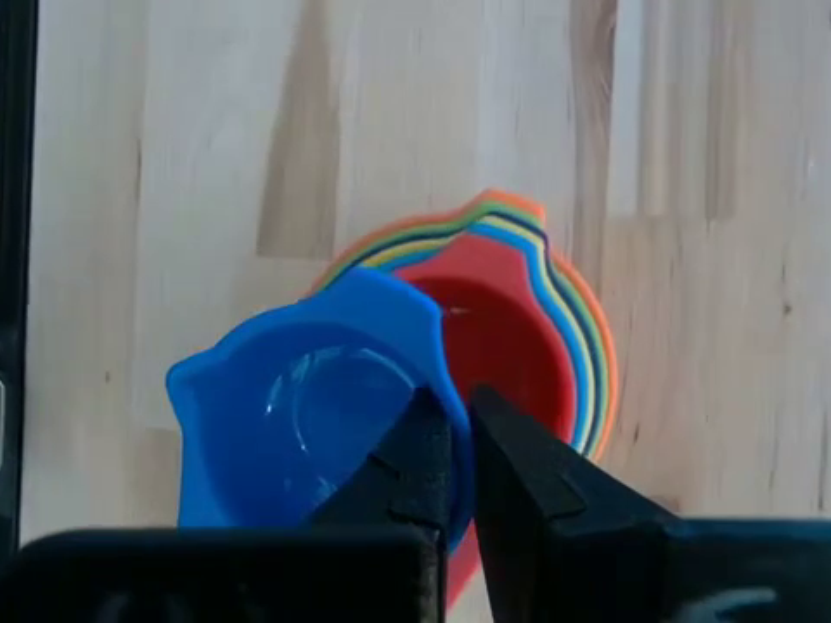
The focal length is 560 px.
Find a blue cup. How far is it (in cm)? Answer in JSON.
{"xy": [293, 395], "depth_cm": 11.4}
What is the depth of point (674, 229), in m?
0.184
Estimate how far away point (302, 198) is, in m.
0.210
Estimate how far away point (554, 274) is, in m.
0.133
